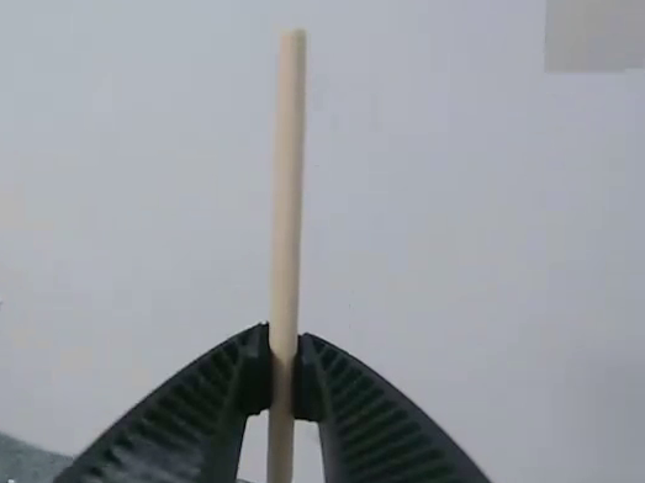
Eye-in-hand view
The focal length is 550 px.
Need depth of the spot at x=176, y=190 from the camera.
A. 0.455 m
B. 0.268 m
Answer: A. 0.455 m
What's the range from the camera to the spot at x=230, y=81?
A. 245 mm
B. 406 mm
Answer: B. 406 mm
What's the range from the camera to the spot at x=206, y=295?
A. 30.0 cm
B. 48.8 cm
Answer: B. 48.8 cm
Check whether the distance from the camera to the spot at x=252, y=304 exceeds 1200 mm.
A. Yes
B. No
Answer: B. No
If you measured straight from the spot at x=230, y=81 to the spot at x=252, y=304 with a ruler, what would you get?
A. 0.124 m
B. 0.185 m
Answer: B. 0.185 m
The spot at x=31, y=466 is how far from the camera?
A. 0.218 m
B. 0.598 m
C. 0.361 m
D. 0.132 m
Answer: B. 0.598 m
